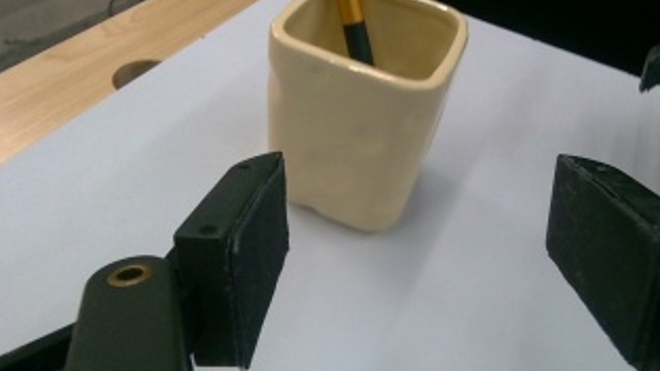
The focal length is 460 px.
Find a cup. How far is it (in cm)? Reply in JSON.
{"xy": [353, 110], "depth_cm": 20.5}
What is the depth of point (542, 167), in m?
0.337
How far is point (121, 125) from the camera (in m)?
0.299
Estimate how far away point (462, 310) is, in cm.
25.0
